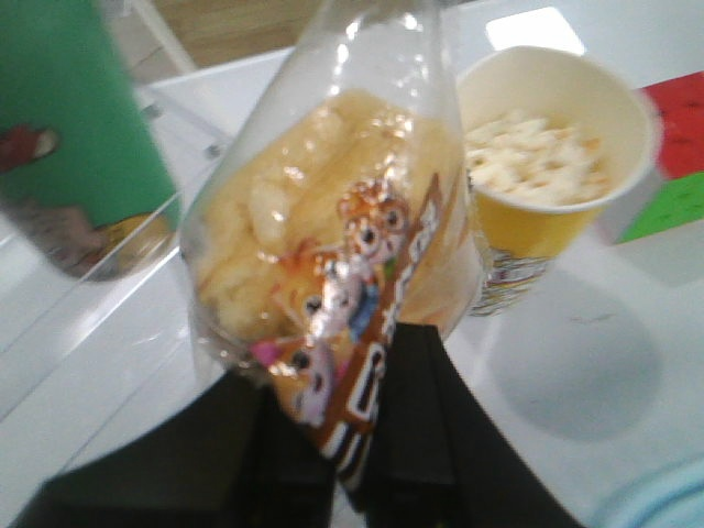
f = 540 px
3D dist the surface at (x=452, y=338) to the surface at (x=472, y=429): 0.356 m.
3D dist the surface at (x=377, y=198) to the surface at (x=279, y=312): 0.029 m.
3D dist the surface at (x=383, y=99) to the surface at (x=506, y=402): 0.325 m.
viewer distance to the surface at (x=383, y=99): 0.138 m.
the surface at (x=506, y=402) camera depth: 0.402 m.
nearest pick (the surface at (x=39, y=45), the surface at (x=377, y=198)): The surface at (x=377, y=198).
